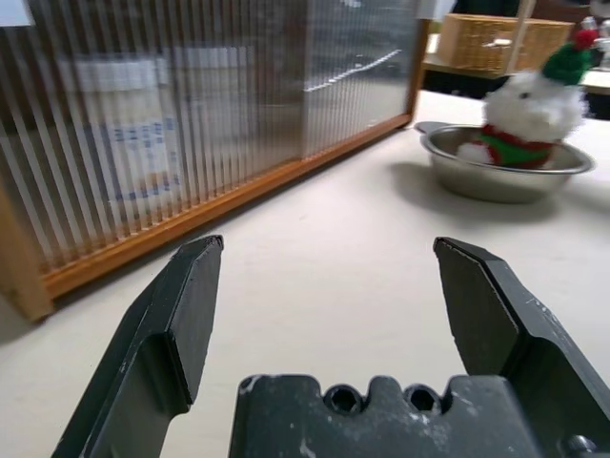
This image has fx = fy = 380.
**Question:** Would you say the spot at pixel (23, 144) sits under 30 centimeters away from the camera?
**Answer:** Yes

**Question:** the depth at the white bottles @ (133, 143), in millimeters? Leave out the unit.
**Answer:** 215

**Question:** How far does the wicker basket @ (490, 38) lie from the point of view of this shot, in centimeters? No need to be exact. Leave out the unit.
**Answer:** 100

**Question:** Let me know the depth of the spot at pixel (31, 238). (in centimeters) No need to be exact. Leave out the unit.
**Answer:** 19

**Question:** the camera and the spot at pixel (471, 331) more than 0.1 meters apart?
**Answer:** No

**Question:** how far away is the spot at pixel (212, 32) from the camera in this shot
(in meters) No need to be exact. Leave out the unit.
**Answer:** 0.23

